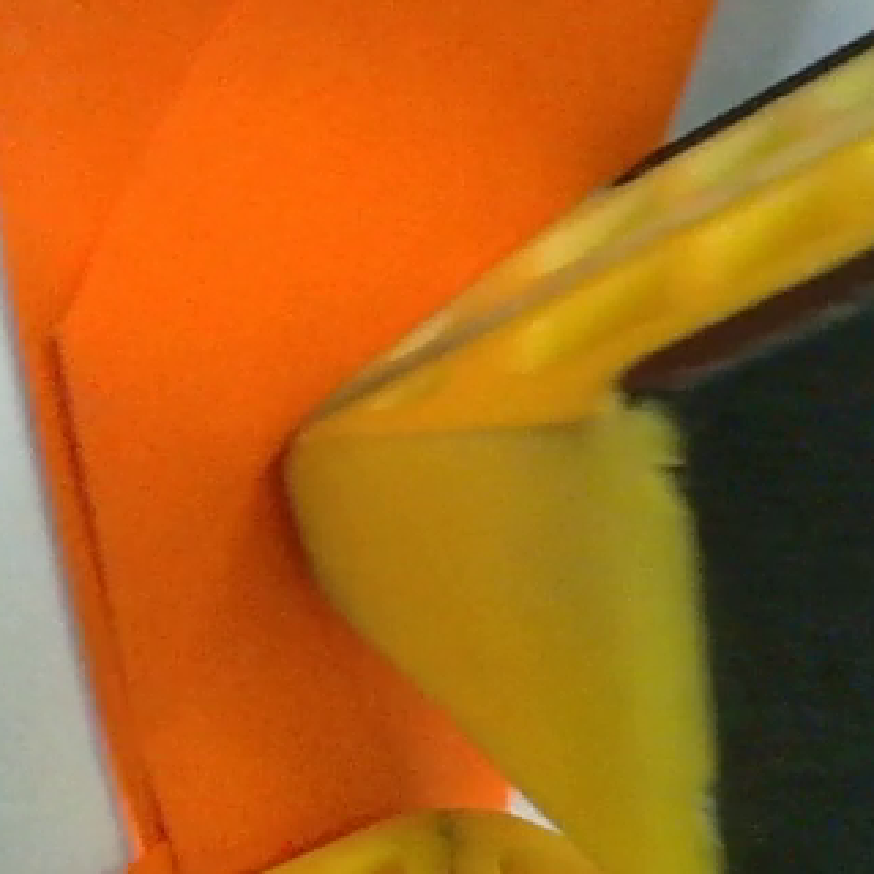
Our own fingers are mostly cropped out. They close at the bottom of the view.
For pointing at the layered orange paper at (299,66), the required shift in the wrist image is up.
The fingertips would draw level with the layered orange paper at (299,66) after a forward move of 1.2 cm.
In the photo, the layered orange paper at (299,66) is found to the left of the gripper.
